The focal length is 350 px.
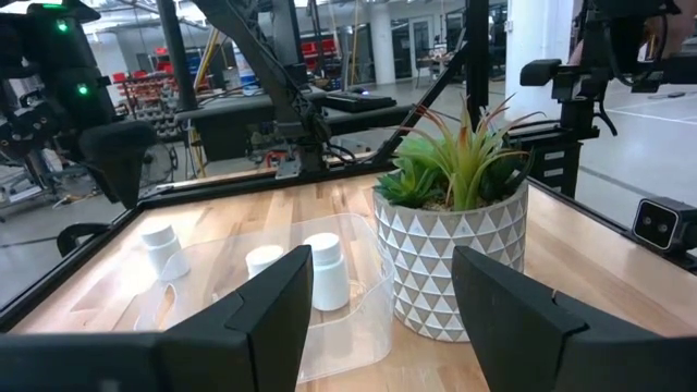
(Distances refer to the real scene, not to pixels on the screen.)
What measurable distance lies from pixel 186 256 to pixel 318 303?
0.176 m

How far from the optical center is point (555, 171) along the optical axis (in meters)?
0.856

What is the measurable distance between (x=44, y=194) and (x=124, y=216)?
3.950m

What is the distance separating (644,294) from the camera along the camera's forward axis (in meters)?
0.348

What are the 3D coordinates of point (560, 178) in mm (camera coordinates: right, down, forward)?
(516, -52, 865)

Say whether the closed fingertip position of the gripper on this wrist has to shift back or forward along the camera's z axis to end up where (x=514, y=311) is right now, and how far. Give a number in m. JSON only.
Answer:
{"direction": "back", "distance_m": 0.038}

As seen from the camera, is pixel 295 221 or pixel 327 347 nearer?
pixel 327 347

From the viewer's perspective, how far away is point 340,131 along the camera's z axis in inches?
40.22

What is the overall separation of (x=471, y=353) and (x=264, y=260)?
207 millimetres

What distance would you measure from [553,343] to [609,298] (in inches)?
14.63

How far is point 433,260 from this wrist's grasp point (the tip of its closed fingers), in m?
0.187

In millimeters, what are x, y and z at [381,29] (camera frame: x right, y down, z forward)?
(326, -1822, 3777)

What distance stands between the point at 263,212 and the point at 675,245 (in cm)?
59.2

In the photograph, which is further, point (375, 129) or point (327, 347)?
point (375, 129)

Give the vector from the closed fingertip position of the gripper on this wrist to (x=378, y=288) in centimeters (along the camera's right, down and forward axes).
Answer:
(1.2, 5.4, 18.1)

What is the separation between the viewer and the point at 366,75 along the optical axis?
3922 mm

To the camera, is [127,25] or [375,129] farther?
[127,25]

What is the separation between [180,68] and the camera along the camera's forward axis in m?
1.072

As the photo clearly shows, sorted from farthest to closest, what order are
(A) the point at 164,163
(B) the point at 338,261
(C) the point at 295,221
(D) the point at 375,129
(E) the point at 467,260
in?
(A) the point at 164,163, (D) the point at 375,129, (C) the point at 295,221, (B) the point at 338,261, (E) the point at 467,260

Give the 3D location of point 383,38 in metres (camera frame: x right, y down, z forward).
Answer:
(0.352, -1.740, 3.807)

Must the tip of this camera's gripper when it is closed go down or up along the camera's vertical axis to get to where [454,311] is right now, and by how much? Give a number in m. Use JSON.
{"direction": "down", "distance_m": 0.078}

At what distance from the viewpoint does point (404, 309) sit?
327 mm

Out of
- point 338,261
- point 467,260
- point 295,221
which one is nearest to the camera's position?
point 467,260

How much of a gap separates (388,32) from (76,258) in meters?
3.846

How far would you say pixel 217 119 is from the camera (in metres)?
1.149

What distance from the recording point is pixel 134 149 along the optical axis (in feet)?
1.130

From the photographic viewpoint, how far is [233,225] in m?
0.620
